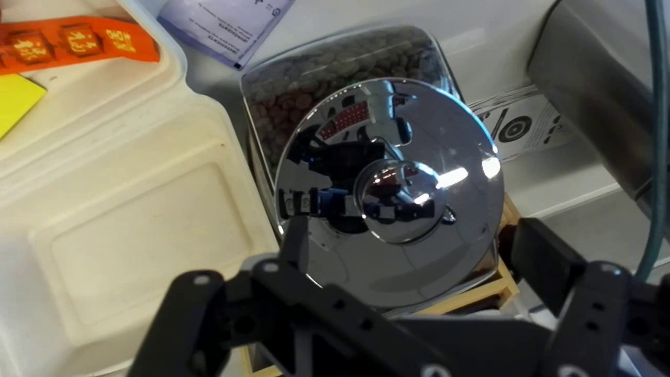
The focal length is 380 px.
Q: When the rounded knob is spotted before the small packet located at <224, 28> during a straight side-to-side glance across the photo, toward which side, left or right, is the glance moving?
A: Left
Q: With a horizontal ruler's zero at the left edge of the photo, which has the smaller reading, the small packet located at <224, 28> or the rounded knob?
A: The small packet
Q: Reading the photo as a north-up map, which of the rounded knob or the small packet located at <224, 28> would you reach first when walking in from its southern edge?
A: The rounded knob
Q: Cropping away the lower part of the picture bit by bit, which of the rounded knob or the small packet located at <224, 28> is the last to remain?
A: The small packet
